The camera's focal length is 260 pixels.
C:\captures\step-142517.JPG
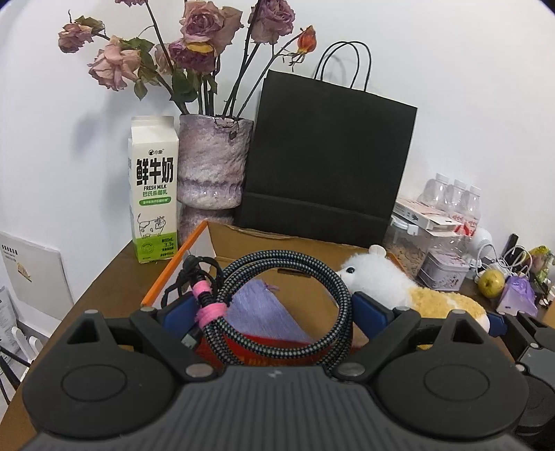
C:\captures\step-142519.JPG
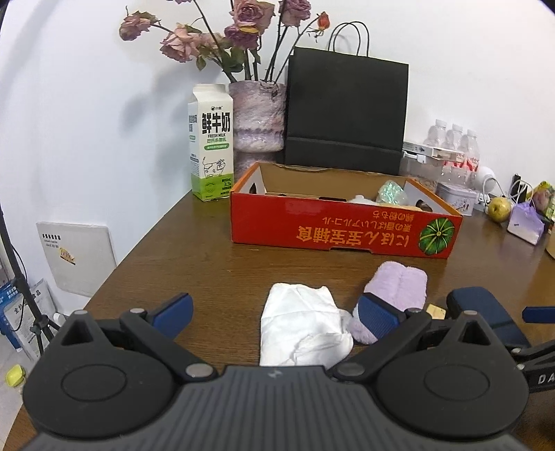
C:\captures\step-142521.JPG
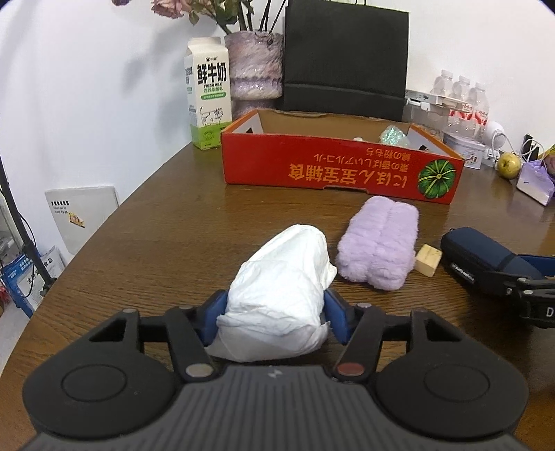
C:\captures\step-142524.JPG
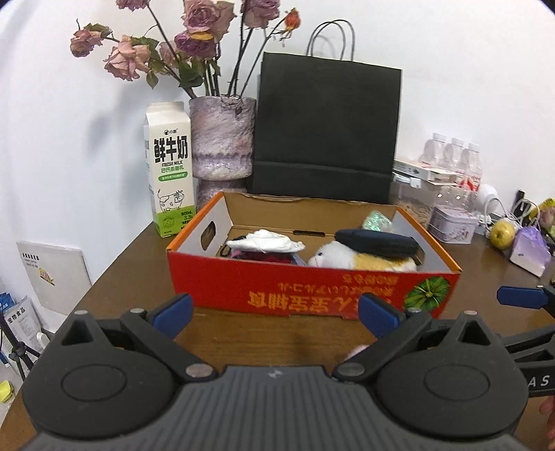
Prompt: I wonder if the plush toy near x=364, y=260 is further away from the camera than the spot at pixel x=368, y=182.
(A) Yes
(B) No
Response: B

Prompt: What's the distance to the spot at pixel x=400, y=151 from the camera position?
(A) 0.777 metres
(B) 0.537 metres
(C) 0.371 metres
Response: B

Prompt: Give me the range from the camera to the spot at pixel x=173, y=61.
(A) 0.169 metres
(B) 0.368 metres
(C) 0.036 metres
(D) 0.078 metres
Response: B

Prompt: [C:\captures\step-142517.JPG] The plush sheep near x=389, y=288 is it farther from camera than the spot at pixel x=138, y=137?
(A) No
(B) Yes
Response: A

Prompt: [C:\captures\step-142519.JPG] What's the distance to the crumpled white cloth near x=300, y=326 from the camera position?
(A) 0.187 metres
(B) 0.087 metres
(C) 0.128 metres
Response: A

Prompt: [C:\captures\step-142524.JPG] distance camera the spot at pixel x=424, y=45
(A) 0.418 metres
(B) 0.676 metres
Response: A

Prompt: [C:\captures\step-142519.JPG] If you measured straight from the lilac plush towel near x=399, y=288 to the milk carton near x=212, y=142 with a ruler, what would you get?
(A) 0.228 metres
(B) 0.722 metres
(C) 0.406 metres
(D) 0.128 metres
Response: C

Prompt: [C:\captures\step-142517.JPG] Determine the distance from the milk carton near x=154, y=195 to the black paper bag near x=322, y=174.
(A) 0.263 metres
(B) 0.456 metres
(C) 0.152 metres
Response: A

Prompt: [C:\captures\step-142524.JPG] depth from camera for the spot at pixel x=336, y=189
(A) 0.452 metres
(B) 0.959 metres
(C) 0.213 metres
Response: A

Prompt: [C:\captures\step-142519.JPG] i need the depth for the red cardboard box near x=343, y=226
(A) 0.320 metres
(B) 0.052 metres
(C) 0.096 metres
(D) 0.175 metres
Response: A

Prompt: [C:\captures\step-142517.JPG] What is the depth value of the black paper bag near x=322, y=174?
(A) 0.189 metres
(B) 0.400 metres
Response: B

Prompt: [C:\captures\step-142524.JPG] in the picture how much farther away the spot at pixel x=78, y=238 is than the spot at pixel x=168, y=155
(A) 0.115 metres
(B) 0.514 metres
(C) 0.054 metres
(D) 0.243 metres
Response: D

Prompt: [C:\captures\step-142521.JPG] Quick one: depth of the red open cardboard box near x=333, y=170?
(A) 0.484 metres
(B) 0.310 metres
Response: B

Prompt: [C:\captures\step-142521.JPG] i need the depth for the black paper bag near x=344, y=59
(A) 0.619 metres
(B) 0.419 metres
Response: B

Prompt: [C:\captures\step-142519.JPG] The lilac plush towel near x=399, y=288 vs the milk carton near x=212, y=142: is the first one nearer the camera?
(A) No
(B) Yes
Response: B

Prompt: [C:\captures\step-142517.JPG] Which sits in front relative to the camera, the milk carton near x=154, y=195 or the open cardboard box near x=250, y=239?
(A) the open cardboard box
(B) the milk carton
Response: B

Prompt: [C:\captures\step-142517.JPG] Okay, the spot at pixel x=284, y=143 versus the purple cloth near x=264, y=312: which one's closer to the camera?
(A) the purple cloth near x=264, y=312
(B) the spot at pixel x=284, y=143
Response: A

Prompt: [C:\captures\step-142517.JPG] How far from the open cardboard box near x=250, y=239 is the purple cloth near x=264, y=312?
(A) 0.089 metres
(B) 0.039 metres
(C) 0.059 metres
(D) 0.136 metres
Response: D

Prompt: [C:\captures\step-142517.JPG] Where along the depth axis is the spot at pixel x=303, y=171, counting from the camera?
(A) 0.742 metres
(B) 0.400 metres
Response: B

